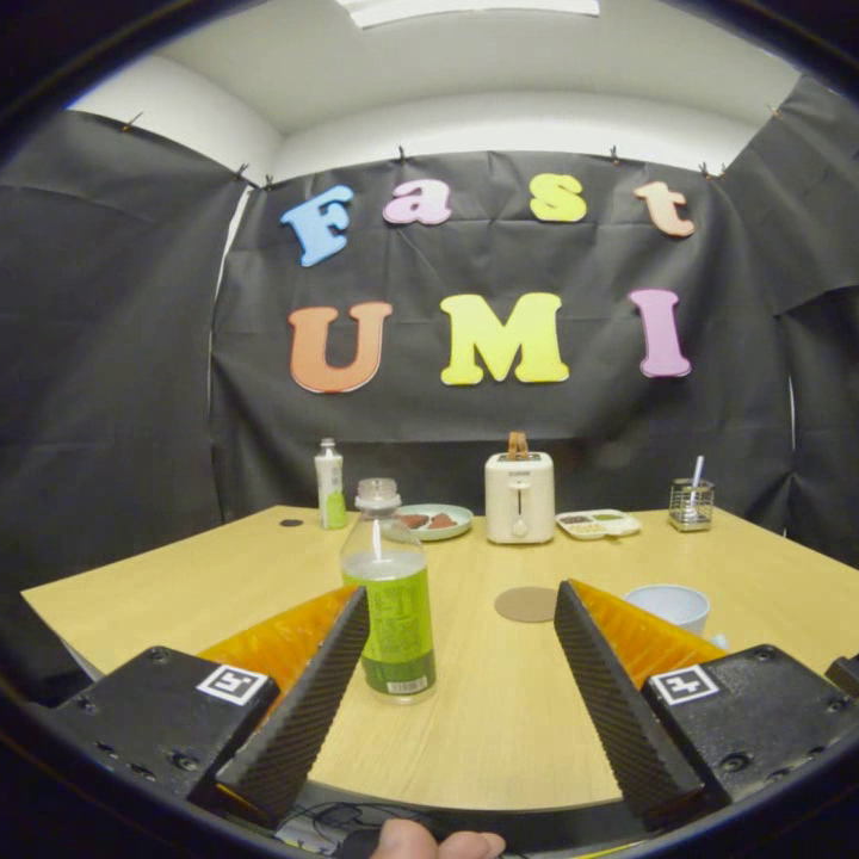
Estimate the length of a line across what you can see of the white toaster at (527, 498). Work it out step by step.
Physical size: about 11.8 cm
Endpoints: (486, 498), (554, 498)
Size in the image = 554 - 486 = 68 px
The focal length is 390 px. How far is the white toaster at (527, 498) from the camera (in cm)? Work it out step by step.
Depth = focal length * physical size / size in the image = 390 * 11.8 / 68 = 67.7 cm
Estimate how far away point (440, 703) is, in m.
0.226
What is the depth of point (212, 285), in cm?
87.6
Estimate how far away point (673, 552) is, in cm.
52.8
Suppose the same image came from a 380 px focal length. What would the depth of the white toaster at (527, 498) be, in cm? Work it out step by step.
Depth = focal length * physical size / size in the image = 380 * 11.8 / 68 = 65.9 cm
